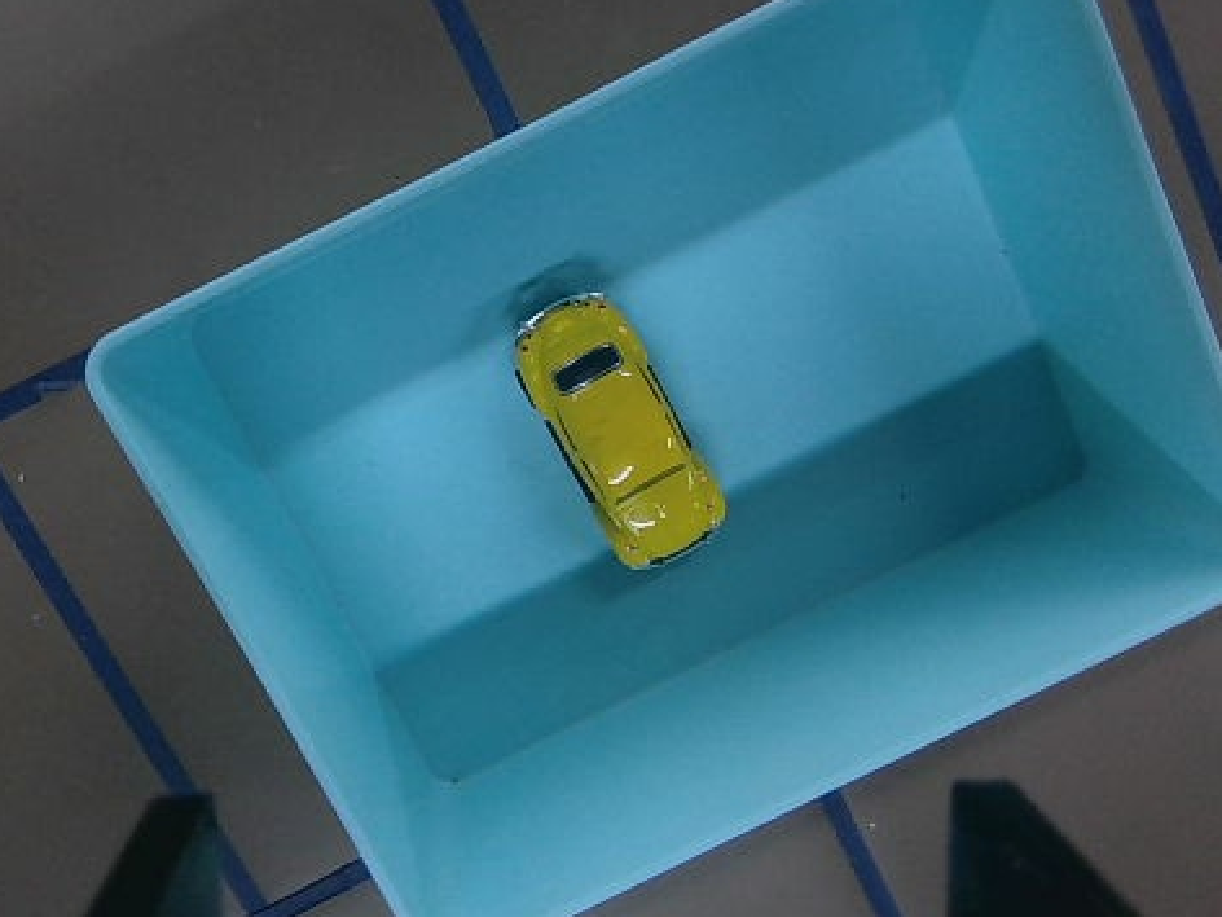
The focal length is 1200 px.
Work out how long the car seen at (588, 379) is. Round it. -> 11 centimetres
